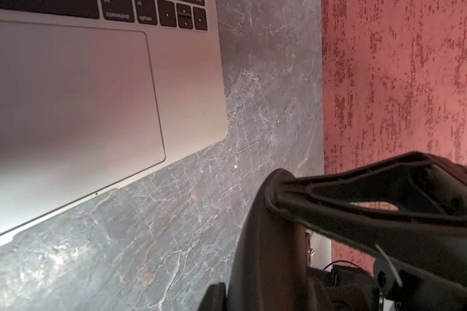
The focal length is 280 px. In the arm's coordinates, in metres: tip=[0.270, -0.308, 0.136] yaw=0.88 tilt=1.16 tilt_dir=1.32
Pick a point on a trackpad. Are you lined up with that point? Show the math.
Trackpad: pixel (13, 119)
Spot straight below the gripper: (51, 231)
Offset right in the image ≈ -0.018 m
Offset up in the image ≈ 0.056 m
Image right, in the arm's axes = (cos(yaw), sin(yaw)) = (cos(0.88), sin(0.88)) = (0.637, 0.771)
Image up, in the arm's axes = (-sin(yaw), cos(yaw)) = (-0.771, 0.637)
Move = offset right * image right + offset up * image up = -0.018 * (0.637, 0.771) + 0.056 * (-0.771, 0.637) = (-0.055, 0.022) m
Target = tip + move = (0.270, -0.308) + (-0.055, 0.022) = (0.215, -0.286) m
Length of the move = sqrt((-0.055)^2 + 0.022^2) = 0.059 m
Lined up (within 0.02 m)? 0.059 >= 0.02, so no
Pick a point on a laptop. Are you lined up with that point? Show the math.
Laptop: pixel (46, 84)
Spot straight below the gripper: (51, 231)
Offset right in the image ≈ -0.004 m
Offset up in the image ≈ 0.072 m
Image right, in the arm's axes = (cos(yaw), sin(yaw)) = (cos(0.88), sin(0.88)) = (0.637, 0.771)
Image up, in the arm's axes = (-sin(yaw), cos(yaw)) = (-0.771, 0.637)
Move = offset right * image right + offset up * image up = -0.004 * (0.637, 0.771) + 0.072 * (-0.771, 0.637) = (-0.058, 0.043) m
Target = tip + move = (0.270, -0.308) + (-0.058, 0.043) = (0.212, -0.265) m
Length of the move = sqrt((-0.058)^2 + 0.043^2) = 0.072 m
Lined up (within 0.02 m)? 0.072 >= 0.02, so no
